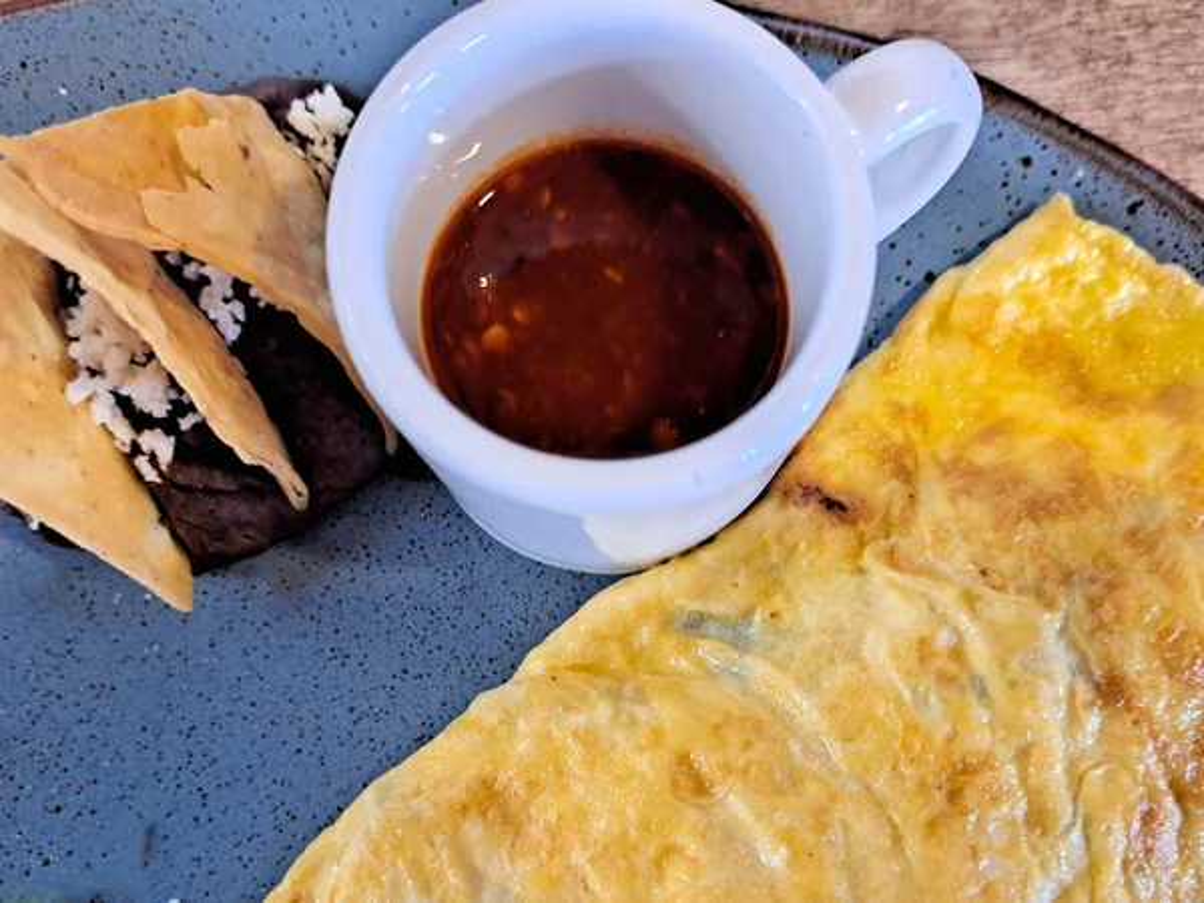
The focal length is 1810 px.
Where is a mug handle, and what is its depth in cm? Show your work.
Pixel: (910, 123)
Edge pixels: (897, 227), (914, 39)
Apparent span = sqrt((914 - 897)^2 + (227 - 39)^2) = 189 px
Actual span ≈ 2.4 cm
Distance = focal length * actual span / apparent span = 1810 * 2.4 / 189 = 23.0 cm
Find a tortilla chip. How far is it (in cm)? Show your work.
Pixel: (255, 219)
Edge pixels: (199, 95), (396, 448)
Apparent span = sqrt((396 - 199)^2 + (448 - 95)^2) = 404 px
Actual span ≈ 5.3 cm
Distance = focal length * actual span / apparent span = 1810 * 5.3 / 404 = 23.7 cm
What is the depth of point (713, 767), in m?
0.238
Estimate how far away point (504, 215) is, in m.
0.233
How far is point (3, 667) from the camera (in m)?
0.254
